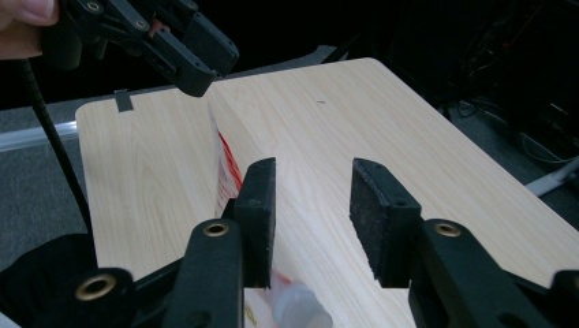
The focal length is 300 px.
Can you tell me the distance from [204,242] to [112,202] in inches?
13.61

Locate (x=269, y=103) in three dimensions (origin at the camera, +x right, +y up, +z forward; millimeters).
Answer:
(-34, 105, 515)

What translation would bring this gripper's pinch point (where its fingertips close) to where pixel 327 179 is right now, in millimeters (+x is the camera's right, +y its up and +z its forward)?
(45, -16, 311)

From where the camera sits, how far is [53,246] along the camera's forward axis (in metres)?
0.41

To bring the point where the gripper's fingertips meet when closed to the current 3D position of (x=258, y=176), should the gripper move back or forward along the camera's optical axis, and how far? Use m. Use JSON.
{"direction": "back", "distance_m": 0.024}

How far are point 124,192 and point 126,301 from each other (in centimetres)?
35.1

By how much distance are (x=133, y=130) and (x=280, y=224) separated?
255 mm

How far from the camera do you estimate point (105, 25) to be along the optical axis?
155 millimetres

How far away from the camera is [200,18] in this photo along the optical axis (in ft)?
0.66

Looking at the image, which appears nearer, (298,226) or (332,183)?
(298,226)

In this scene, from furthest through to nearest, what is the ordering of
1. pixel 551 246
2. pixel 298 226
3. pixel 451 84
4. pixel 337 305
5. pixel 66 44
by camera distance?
pixel 451 84
pixel 551 246
pixel 298 226
pixel 337 305
pixel 66 44

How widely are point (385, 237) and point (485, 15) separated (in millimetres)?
1614

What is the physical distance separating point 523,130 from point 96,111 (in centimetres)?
199.7

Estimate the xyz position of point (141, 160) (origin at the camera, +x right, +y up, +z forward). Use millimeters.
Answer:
(-197, 4, 395)

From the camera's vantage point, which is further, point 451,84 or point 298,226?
point 451,84

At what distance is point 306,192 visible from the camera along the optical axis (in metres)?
0.40

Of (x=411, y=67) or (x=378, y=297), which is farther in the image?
(x=411, y=67)

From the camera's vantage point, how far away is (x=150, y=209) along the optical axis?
0.35m

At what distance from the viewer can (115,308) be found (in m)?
0.05

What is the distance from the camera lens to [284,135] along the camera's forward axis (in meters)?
0.47

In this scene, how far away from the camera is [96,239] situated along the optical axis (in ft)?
1.05

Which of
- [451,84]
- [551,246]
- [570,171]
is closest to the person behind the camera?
[551,246]

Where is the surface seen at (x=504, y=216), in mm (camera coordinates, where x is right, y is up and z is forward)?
(316, -78, 432)

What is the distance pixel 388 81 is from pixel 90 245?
601 mm

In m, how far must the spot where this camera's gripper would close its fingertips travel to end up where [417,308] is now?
0.06

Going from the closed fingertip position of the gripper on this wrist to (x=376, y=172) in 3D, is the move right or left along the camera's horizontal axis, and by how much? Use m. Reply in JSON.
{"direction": "right", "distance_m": 0.018}

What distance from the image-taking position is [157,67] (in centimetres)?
17.7
